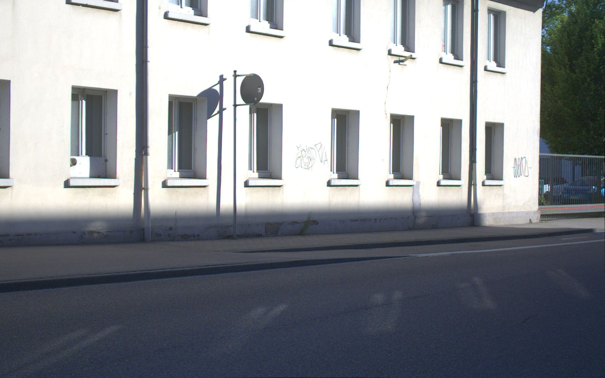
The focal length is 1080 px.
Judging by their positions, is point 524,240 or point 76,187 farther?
point 524,240

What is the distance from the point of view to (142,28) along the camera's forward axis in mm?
18941

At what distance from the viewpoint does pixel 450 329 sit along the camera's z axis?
10852 mm

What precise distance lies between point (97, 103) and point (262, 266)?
4.95 meters

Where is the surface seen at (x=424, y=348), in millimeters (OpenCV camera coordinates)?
(1109, 1448, 9626)

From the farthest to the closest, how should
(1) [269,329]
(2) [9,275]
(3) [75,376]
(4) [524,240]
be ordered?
1. (4) [524,240]
2. (2) [9,275]
3. (1) [269,329]
4. (3) [75,376]

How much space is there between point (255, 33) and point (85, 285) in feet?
30.5

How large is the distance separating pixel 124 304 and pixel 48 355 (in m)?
3.14

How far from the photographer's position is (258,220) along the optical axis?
2135 centimetres

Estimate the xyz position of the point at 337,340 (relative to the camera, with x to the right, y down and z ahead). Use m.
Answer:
(0.34, 1.41, 9.90)

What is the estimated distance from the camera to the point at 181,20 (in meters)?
19.6

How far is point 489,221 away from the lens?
28136 mm

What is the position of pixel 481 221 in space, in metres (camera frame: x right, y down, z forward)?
(4.67, 0.94, 27.89)

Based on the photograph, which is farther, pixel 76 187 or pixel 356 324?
pixel 76 187

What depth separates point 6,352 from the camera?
28.3ft

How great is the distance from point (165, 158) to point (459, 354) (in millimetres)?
10975

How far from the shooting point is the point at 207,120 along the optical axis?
67.5ft

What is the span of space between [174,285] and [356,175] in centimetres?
1112

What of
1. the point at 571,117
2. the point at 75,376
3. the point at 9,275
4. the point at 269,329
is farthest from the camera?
the point at 571,117

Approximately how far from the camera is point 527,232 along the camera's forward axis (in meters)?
26.7

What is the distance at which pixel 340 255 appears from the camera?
18547 mm

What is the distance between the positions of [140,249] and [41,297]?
18.7ft

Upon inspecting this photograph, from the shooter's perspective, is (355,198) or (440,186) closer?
(355,198)
